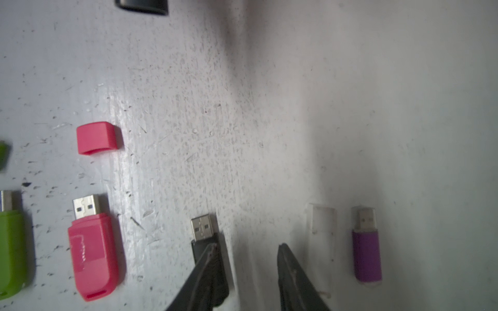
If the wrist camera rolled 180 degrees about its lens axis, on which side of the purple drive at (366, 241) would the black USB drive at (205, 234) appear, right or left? right
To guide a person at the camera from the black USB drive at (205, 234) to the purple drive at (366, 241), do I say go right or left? right
